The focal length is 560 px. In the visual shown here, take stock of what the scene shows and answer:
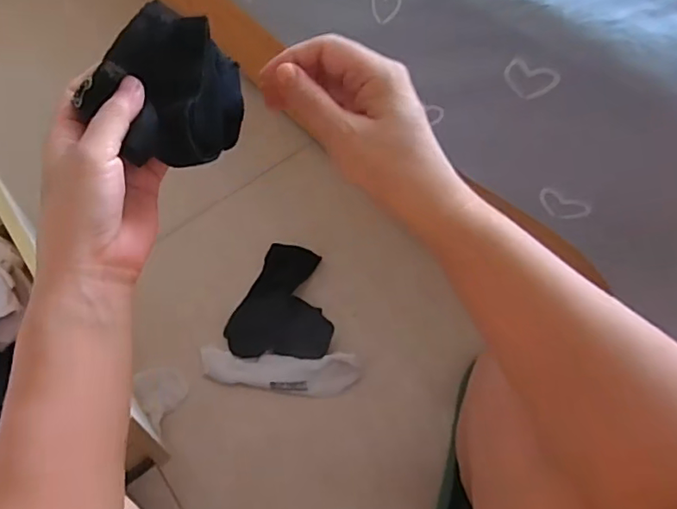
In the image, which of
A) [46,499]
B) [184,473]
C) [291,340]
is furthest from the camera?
[291,340]

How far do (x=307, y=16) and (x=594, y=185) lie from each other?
423 millimetres

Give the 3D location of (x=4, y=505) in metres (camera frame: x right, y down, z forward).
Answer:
(-0.156, 0.116, 0.257)

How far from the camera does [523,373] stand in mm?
335

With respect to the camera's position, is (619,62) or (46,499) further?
(619,62)

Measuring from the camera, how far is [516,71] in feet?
1.808

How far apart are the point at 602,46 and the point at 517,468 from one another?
35.5cm

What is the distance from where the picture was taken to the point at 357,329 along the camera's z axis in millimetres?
849

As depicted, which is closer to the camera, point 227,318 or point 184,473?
point 184,473

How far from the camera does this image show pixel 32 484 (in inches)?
10.36

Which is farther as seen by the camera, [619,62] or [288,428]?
[288,428]

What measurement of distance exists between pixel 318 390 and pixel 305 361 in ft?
0.137

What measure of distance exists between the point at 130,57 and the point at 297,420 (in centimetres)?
60.7

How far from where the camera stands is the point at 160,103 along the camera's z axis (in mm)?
303

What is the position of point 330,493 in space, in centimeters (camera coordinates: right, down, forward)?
(-1.6, 30.4, 77.0)

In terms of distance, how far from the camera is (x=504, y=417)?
37.2 cm

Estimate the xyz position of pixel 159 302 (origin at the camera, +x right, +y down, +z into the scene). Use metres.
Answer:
(-0.273, 0.072, 0.834)

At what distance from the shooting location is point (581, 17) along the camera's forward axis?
1.648 ft

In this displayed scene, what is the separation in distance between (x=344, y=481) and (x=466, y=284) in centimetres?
53.4

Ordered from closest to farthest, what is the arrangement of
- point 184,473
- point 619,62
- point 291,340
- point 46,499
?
point 46,499
point 619,62
point 184,473
point 291,340

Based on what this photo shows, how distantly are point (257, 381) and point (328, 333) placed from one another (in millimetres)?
121

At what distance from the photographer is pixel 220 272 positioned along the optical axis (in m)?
0.875

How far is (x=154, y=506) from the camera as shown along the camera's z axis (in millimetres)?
703
